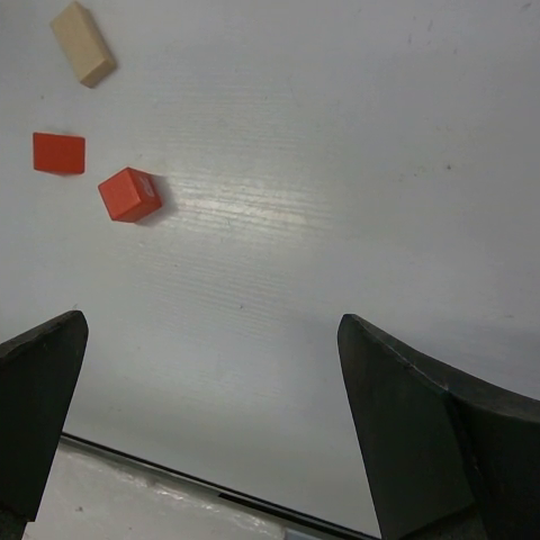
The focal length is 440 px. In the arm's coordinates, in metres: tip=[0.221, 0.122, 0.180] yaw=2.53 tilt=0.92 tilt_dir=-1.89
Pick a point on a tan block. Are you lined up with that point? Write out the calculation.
Tan block: at (75, 30)
Spot straight below the gripper: (305, 293)
Offset right in the picture ≈ -0.173 m
Offset up in the picture ≈ 0.199 m
Picture right, in the arm's axes = (cos(yaw), sin(yaw)) = (cos(2.53), sin(2.53)) = (-0.819, 0.574)
Picture up, in the arm's axes = (-sin(yaw), cos(yaw)) = (-0.574, -0.819)
Move = offset right × picture right + offset up × picture up = -0.173 × (-0.819, 0.574) + 0.199 × (-0.574, -0.819) = (0.027, -0.262) m
Goal = tip + move = (0.221, 0.122) + (0.027, -0.262) = (0.248, -0.140) m
Length of the move = √(0.027² + (-0.262)²) = 0.263 m
Lined up (within 0.02 m)? 0.263 ≥ 0.02, so no
